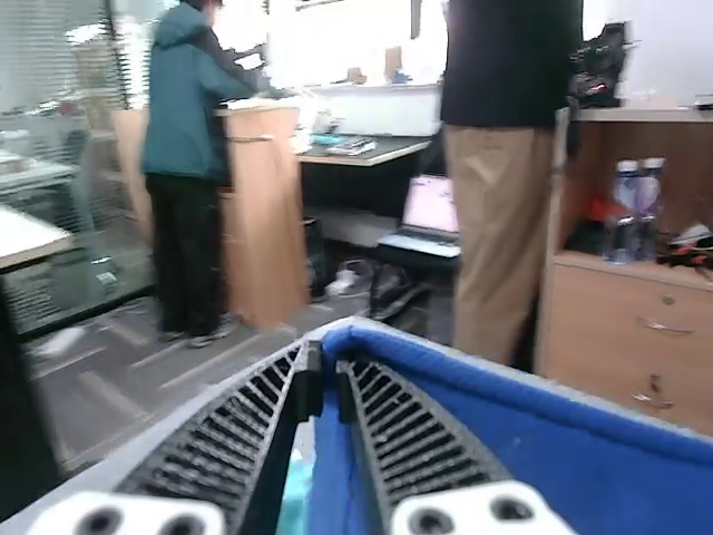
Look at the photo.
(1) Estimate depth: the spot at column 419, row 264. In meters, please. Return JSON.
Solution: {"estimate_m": 1.94}
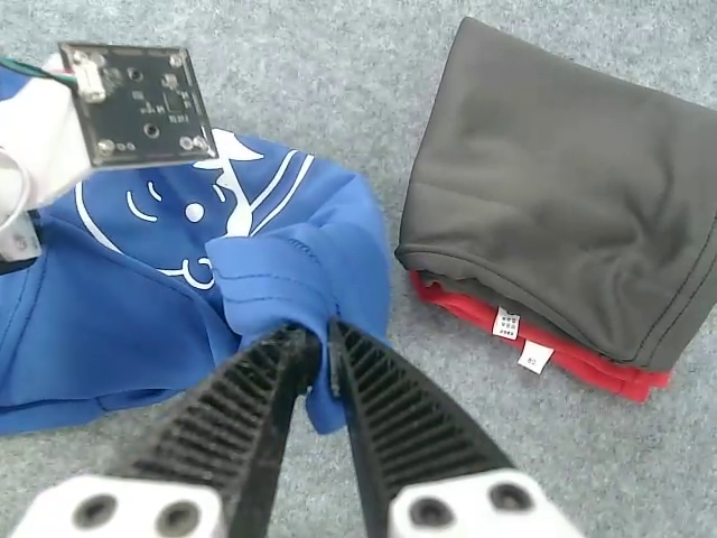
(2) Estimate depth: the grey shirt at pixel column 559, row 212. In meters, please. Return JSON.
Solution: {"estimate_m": 0.26}
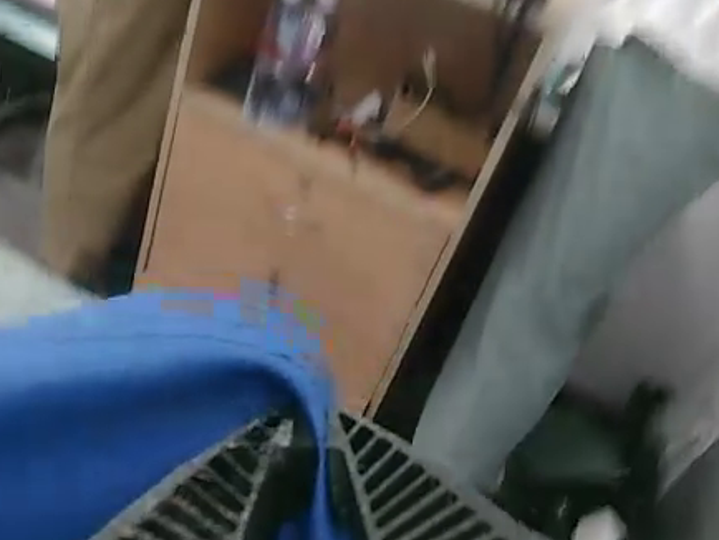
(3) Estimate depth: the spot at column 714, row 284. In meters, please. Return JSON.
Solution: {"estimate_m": 1.39}
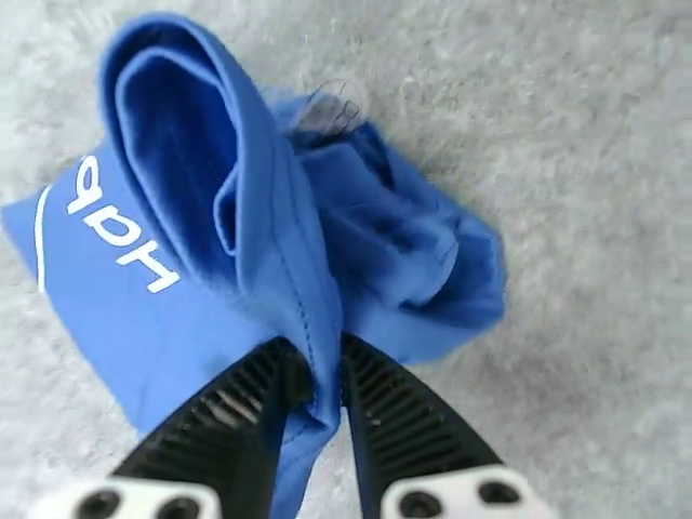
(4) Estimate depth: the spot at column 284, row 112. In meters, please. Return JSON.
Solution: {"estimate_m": 0.19}
